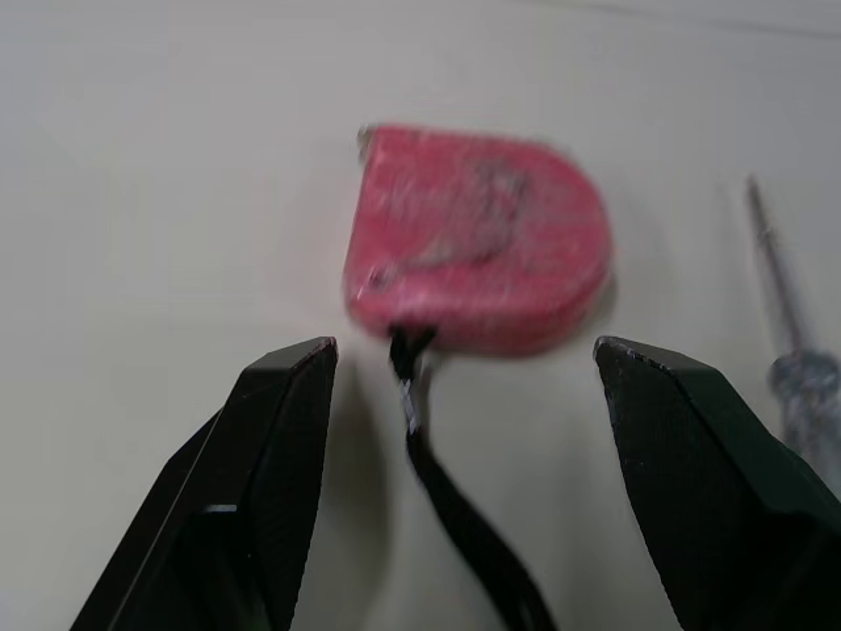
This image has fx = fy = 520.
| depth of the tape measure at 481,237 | 11.4 cm |
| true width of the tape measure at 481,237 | 5.9 cm |
